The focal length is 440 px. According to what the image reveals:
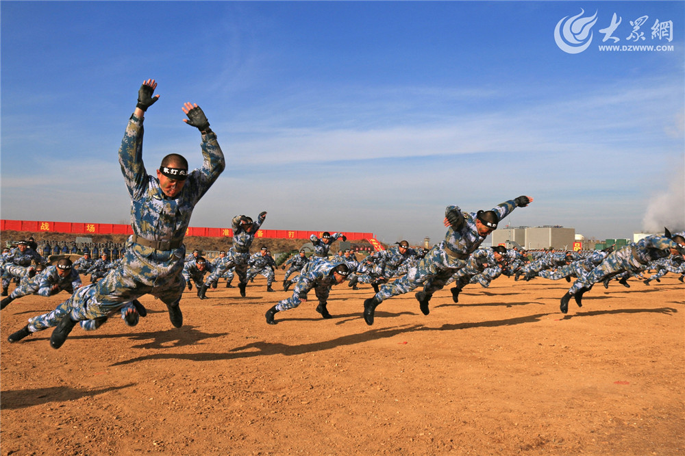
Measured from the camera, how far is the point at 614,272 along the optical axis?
972cm

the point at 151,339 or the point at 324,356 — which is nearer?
the point at 324,356

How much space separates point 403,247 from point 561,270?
5.58 meters

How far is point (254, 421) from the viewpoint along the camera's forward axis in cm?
389

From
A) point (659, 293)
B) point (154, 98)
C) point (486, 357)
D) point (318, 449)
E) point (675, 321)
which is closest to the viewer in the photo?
point (318, 449)

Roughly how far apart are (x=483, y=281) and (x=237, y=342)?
10898 millimetres

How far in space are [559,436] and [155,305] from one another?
1009 cm

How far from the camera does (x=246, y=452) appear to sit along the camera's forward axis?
3309 millimetres

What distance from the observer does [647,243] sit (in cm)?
908

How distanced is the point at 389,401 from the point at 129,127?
372 cm

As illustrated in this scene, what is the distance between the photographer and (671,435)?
3598mm

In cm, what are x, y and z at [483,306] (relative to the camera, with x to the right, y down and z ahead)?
(370, 206, 1166)

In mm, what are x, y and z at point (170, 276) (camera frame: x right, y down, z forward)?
(-1857, 521, 4777)

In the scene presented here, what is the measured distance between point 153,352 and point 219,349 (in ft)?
3.02

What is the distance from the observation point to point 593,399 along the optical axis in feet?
14.4

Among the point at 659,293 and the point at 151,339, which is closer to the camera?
the point at 151,339

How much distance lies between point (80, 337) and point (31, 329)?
1.59m

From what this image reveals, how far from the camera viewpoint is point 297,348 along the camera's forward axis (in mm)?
6809

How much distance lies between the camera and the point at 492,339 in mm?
7312

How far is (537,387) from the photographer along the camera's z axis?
4.80 metres

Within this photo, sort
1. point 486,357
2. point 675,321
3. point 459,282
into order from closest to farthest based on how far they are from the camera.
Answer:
point 486,357
point 675,321
point 459,282

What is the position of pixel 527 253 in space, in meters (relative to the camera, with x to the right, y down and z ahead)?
(10.91, 1.51, 26.09)

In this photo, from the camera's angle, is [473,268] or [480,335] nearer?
[480,335]
